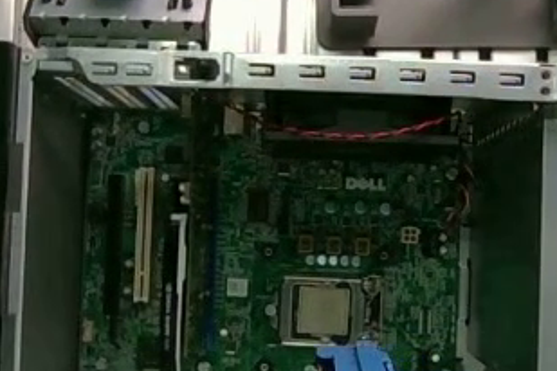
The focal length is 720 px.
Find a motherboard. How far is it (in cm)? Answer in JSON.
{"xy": [246, 247], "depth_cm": 46.1}
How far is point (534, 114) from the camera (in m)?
0.342
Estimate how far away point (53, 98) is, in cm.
39.1
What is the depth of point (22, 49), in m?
0.315
